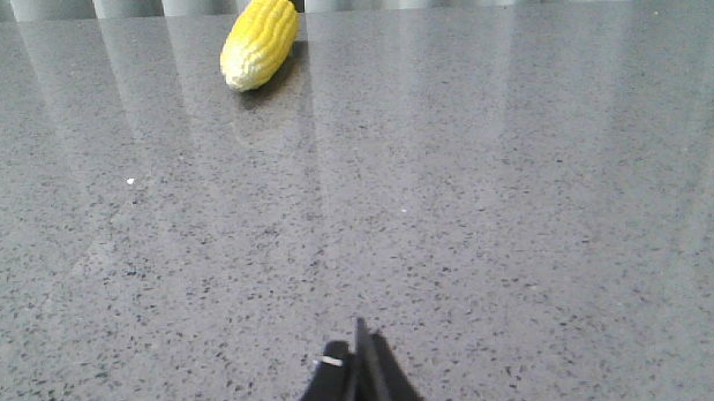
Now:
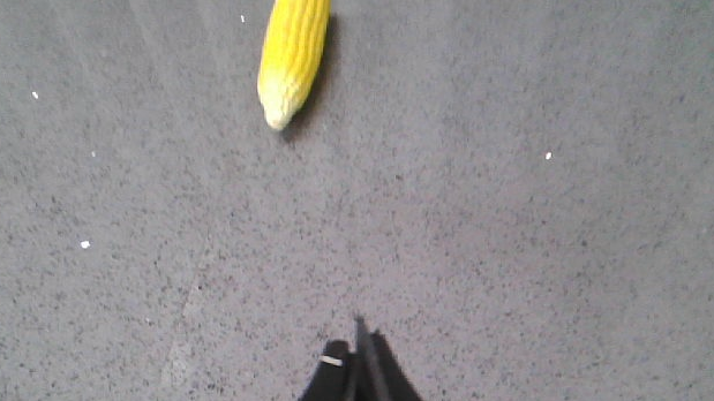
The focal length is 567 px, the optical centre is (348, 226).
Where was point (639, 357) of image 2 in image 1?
[633, 235]
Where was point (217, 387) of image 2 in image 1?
[138, 274]
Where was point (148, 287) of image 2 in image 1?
[75, 204]
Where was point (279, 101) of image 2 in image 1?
[240, 62]
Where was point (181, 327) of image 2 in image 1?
[106, 231]
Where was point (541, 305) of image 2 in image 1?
[518, 202]
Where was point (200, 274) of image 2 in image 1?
[136, 193]
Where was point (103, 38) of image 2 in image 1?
[75, 58]
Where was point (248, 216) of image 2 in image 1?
[198, 154]
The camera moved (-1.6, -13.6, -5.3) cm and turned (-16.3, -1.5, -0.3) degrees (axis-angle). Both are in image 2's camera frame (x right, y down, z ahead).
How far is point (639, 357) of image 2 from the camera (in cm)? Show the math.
In image 1: (633, 235)
Lens distortion: small
Without the rotation = (633, 235) rotated by (16.3, 1.5, 0.3) degrees = (663, 71)
Disparity in y = 71 − 357 = -286 px
Pixels from centre = 71 − 226 = -155 px
Depth = (focal length × move down − pixels from centre × move ahead) / disparity = (567 × (-13.6) − (-155) × (-5.3)) / (-286) = (-7711.2 − 821.5) / (-286) = -8532.7 / (-286) = 29.8 cm
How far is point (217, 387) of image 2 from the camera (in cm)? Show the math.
In image 1: (138, 274)
Lens distortion: small
Without the rotation = (138, 274) rotated by (16.3, 1.5, 0.3) degrees = (152, 110)
Disparity in y = 110 − 387 = -277 px
Pixels from centre = 110 − 226 = -116 px
Depth = (focal length × move down − pixels from centre × move ahead) / disparity = (567 × (-13.6) − (-116) × (-5.3)) / (-277) = (-7711.2 − 614.8) / (-277) = -8326 / (-277) = 30.1 cm
